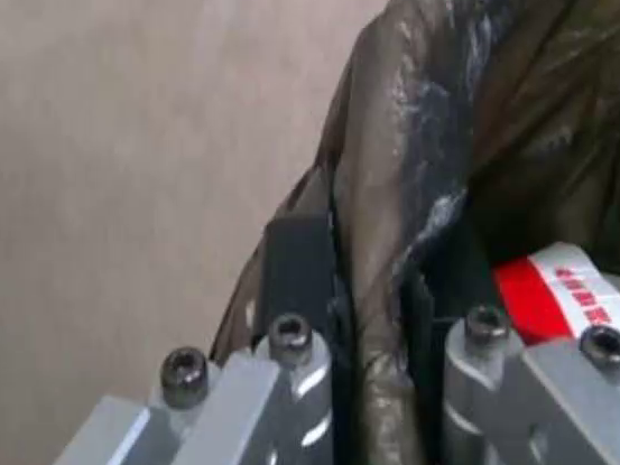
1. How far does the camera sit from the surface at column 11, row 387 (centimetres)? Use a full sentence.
Measured from the camera, the surface at column 11, row 387 is 53.0 centimetres away.
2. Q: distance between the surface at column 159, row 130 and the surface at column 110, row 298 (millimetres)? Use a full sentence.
The direct distance between the surface at column 159, row 130 and the surface at column 110, row 298 works out to 185 millimetres.
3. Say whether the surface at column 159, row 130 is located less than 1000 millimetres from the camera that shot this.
Yep.
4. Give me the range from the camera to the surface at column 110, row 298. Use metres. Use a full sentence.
The range from the camera to the surface at column 110, row 298 is 0.577 metres.
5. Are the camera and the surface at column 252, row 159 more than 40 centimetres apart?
Yep.
